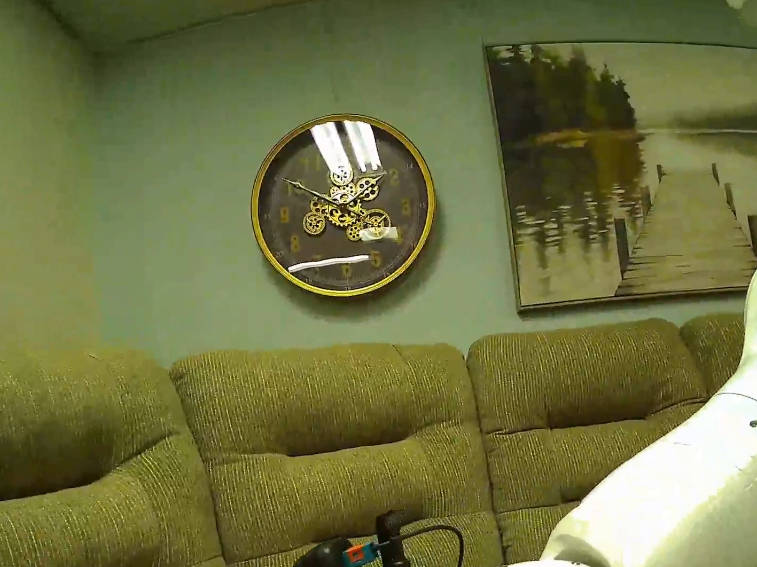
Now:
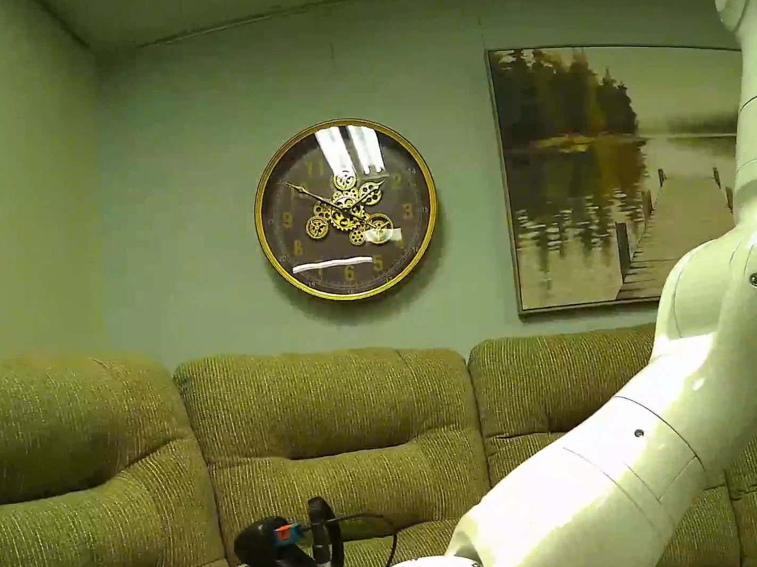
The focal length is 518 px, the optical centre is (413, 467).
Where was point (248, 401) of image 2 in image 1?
[245, 397]
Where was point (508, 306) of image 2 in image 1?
[506, 302]
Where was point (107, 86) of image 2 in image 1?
[103, 82]
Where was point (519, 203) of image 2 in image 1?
[517, 198]
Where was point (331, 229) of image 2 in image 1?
[328, 225]
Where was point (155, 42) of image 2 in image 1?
[151, 38]
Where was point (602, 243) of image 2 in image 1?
[601, 239]
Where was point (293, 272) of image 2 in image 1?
[289, 269]
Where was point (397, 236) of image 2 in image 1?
[395, 233]
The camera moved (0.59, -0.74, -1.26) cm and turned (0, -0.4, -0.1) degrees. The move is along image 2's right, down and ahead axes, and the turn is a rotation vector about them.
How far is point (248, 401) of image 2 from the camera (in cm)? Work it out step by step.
In image 1: (245, 397)
Lens distortion: small
Corrected for the turn = (245, 397) rotated by (0, 0.4, 0.1) degrees = (249, 397)
Parallax in y = 397 - 401 = -4 px, too small to triangulate
Depth ~ 112.6 cm
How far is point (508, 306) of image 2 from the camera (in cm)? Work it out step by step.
In image 1: (506, 302)
Lens distortion: small
Corrected for the turn = (506, 302) rotated by (0, 0.4, 0.1) degrees = (510, 302)
Parallax in y = 302 - 306 = -4 px, too small to triangulate
Depth ~ 171.2 cm
